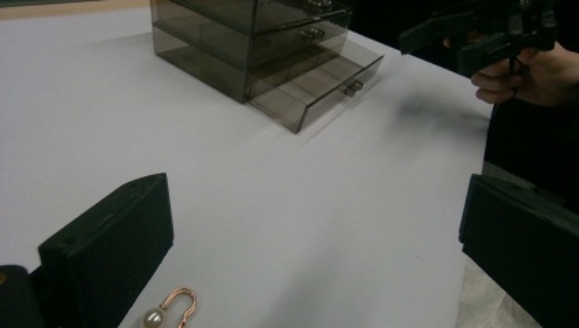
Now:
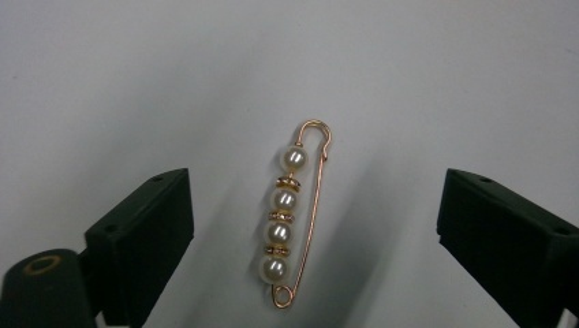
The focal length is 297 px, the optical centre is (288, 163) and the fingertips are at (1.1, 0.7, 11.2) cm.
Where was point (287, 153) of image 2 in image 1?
[147, 313]
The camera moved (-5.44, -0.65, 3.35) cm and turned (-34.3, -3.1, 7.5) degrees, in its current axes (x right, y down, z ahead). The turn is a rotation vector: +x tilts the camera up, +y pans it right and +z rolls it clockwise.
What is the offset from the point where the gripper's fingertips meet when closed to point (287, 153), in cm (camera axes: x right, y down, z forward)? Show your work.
Match in image 1: (147, 313)
Lens distortion: small
Corrected for the turn = (147, 313) rotated by (34.3, 3.1, -7.5) degrees = (188, 137)
Shift in x = 188 − 287 = -99 px
Pixels from centre = 188 − 288 = -100 px
Depth = (focal length × move right − pixels from centre × move ahead) / shift = (297 × (-5.44) − (-100) × 3.35) / (-99) = (-1615.68 − (-335)) / (-99) = -1280.68 / (-99) = 12.9 cm
Right of the camera = (x − centre x) × depth / focal length = (287 − 288) × 12.9 / 297 = 0.0 cm
Down from the camera = (y − centre y) × depth / focal length = (153 − 163) × 12.9 / 297 = -0.4 cm
Offset = (right, down, depth) − fingertips = (0.0, -0.4, 12.9) − (1.1, 0.7, 11.2) = (-1.1, -1.1, 1.7) cm
Between the fingers? no
